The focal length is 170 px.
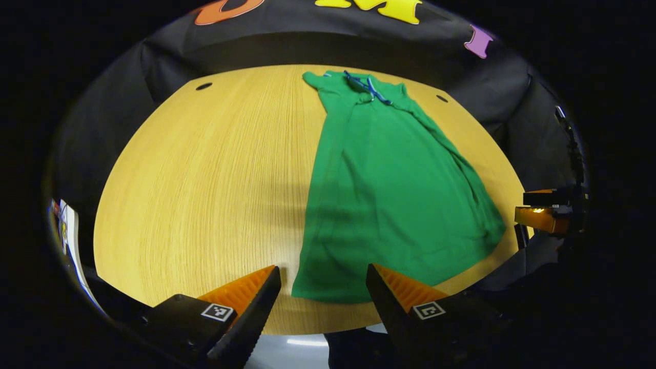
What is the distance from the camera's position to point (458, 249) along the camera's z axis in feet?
0.510

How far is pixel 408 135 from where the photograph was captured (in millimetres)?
253

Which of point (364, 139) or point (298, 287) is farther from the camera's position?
point (364, 139)

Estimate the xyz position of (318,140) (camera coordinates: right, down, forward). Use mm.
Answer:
(-11, -73, 224)

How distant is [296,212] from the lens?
0.172 meters

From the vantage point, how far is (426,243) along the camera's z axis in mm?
162

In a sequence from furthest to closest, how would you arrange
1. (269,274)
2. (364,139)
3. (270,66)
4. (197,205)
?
(270,66) → (364,139) → (197,205) → (269,274)

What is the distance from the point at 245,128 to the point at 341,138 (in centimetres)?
15.4

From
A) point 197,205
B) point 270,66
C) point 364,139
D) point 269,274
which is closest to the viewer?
point 269,274

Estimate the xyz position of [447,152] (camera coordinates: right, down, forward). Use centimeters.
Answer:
(23.0, -7.3, 24.3)

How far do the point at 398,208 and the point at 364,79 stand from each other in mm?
418

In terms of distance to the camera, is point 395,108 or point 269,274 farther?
point 395,108

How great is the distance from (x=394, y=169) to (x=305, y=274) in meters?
0.184

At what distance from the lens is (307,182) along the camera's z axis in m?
0.190

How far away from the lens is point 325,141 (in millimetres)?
224

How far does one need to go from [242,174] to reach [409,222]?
0.217 metres

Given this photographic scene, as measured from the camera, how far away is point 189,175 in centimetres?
17.7

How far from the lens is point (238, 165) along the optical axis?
193mm

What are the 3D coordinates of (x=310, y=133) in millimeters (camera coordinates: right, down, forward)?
(-23, -89, 230)

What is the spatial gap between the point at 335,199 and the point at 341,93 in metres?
0.271

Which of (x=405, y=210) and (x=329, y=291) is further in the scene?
(x=405, y=210)

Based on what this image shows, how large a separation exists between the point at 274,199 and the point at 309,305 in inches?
5.40

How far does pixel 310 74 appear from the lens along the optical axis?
1.092 ft
